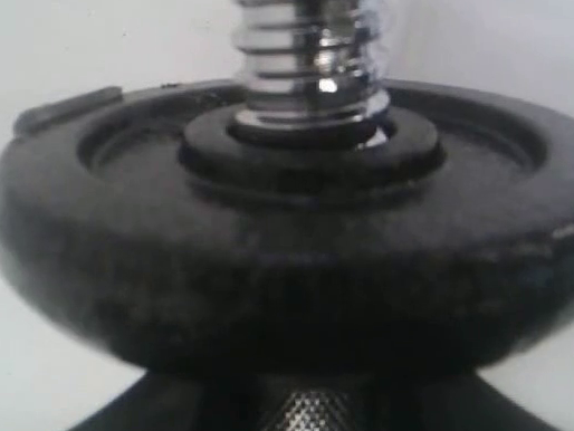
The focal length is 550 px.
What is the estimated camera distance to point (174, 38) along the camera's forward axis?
0.183m

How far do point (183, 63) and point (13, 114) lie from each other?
0.062 metres

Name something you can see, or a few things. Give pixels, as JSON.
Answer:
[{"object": "disc", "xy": [313, 252]}]

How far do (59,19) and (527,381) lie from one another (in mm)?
209

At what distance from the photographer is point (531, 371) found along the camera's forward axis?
205mm

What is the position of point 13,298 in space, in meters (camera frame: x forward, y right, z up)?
(0.202, -0.097, -0.029)

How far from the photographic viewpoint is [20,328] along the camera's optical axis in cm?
20.3

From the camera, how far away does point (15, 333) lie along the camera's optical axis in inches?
7.99

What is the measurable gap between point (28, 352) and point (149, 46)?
0.116 m

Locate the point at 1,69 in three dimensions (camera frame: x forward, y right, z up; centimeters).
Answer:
(19.1, -9.9, 5.1)

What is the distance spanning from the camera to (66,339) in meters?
0.203

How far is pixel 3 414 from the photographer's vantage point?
206 mm

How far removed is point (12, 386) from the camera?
8.07 inches

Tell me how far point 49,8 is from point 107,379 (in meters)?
0.131

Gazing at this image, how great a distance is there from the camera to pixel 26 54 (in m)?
0.189
